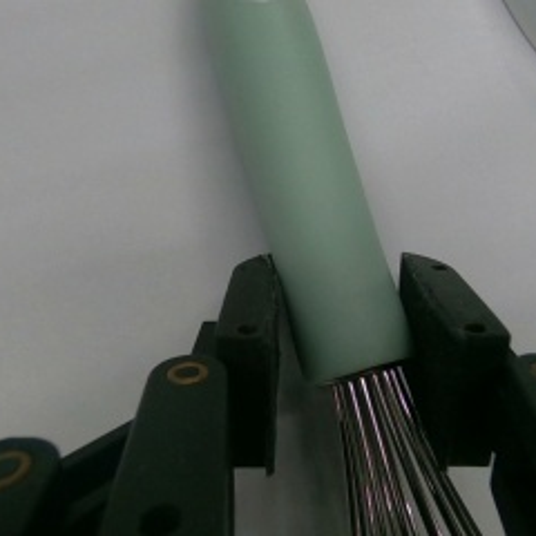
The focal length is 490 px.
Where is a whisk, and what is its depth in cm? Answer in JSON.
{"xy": [345, 311], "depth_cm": 8.4}
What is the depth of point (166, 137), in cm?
11.8
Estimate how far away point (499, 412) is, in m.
0.071
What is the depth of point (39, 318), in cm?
10.6
